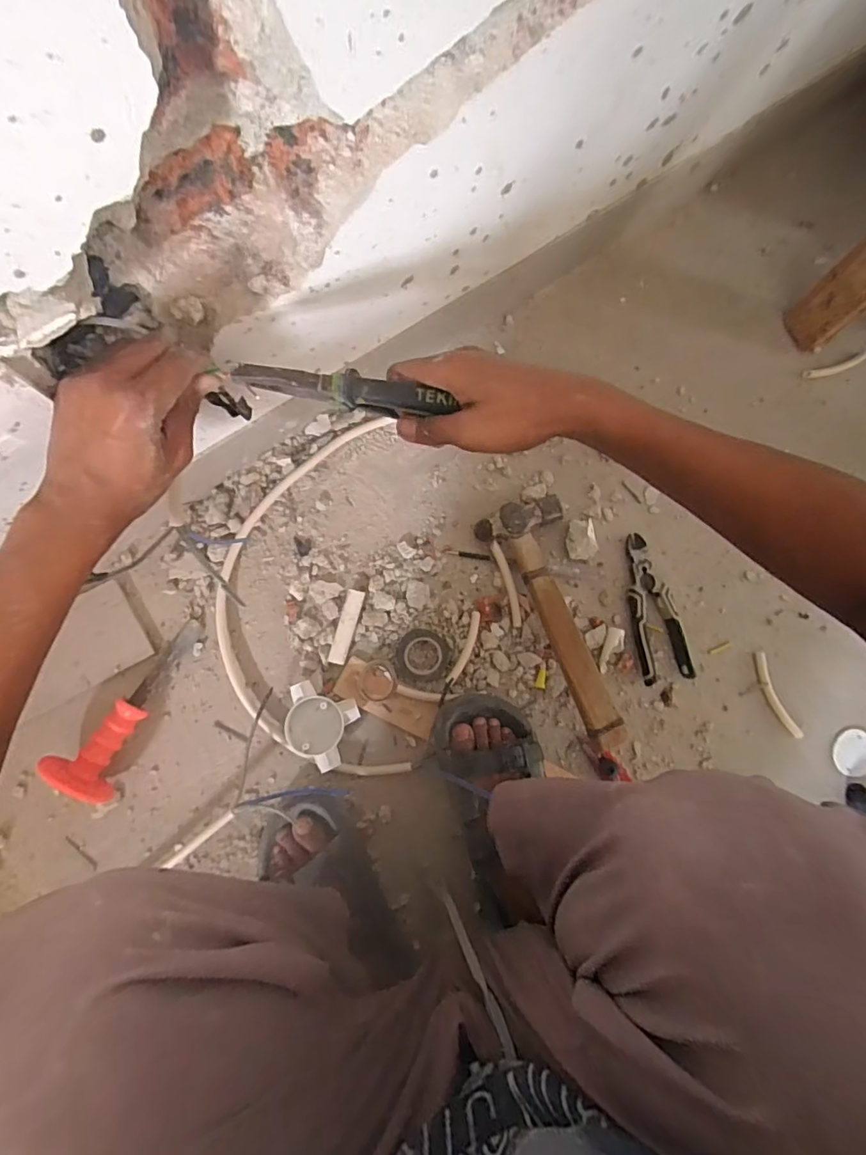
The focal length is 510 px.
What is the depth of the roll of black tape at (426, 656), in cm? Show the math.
Edge pixels: (395, 656), (451, 656)
Real size across the line of sight ≈ 6.7 cm
Size in pixels = 451 − 395 = 56 px
Distance from the camera = focal length × real size / size in pixels = 510 × 6.7 / 56 = 61.0 cm
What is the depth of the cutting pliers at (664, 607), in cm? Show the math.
Edge pixels: (637, 533), (681, 676)
Real size across the line of sight ≈ 19.1 cm
Size in pixels = √((681 − 637)² + (676 − 533)²) = 150 px
Distance from the camera = focal length × real size / size in pixels = 510 × 19.1 / 150 = 64.9 cm
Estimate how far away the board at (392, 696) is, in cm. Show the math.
Edge pixels: (341, 672), (434, 721)
Real size across the line of sight ≈ 12.5 cm
Size in pixels = √((434 − 341)² + (721 − 672)²) = 105 px
Distance from the camera = focal length × real size / size in pixels = 510 × 12.5 / 105 = 60.7 cm
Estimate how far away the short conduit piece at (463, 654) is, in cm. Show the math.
Edge pixels: (480, 613), (451, 687)
Real size across the line of sight ≈ 9.6 cm
Size in pixels = √((480 − 451)² + (687 − 613)²) = 79 px
Distance from the camera = focal length × real size / size in pixels = 510 × 9.6 / 79 = 62.0 cm
